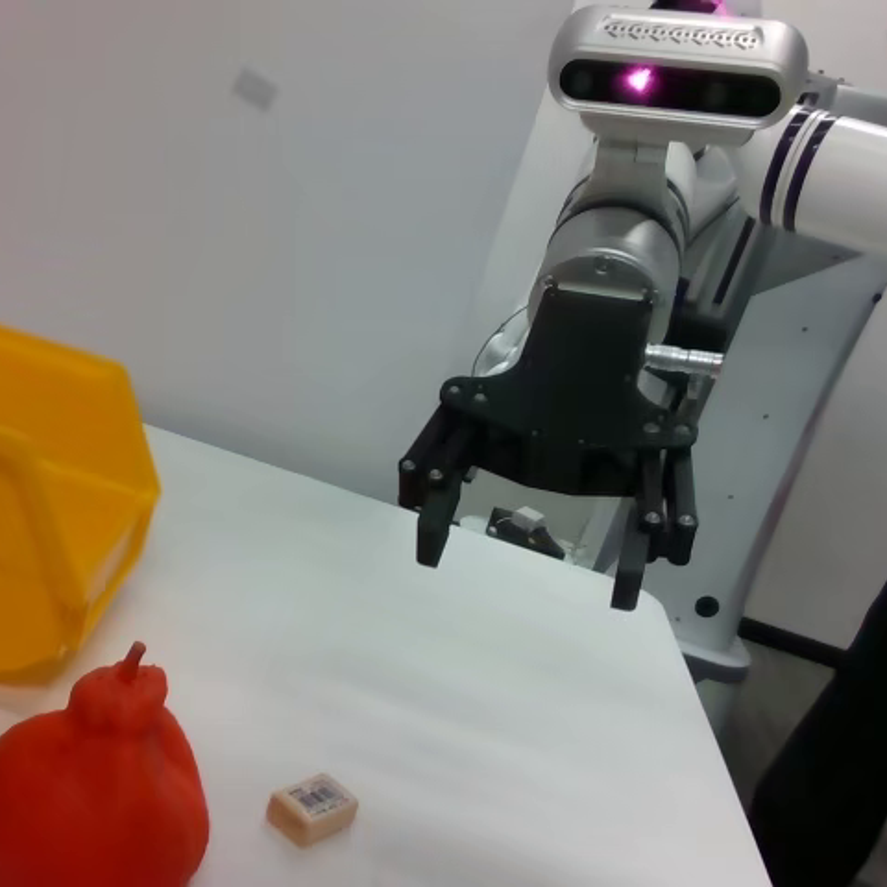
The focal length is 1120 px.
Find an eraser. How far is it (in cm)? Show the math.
Pixel: (315, 806)
Endpoints: (276, 827), (348, 791)
Size in pixels = sqrt((348 - 276)**2 + (827 - 791)**2) = 80 px
Real size ~ 3.4 cm
Distance = focal length * real size / size in pixels = 1120 * 3.4 / 80 = 47.6 cm
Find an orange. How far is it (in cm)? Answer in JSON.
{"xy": [93, 797], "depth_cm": 35.7}
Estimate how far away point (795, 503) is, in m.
2.851
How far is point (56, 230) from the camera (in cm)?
85.9
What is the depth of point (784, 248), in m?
1.917
